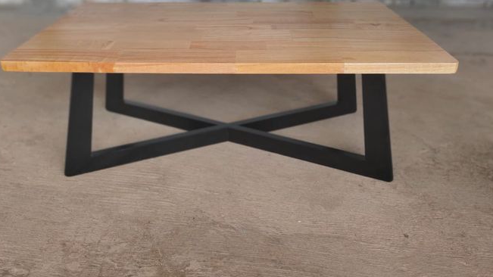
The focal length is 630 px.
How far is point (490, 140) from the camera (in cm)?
174.7
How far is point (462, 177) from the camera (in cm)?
158.4
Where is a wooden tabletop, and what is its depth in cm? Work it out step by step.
Location: (232, 40)
Opposite edges: (4, 59), (455, 59)
Size in pixels = 455 - 4 = 451 px
True size: about 109.0 cm
Distance from the camera = focal length * true size / size in pixels = 630 * 109.0 / 451 = 152.3 cm
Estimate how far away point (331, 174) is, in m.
1.605
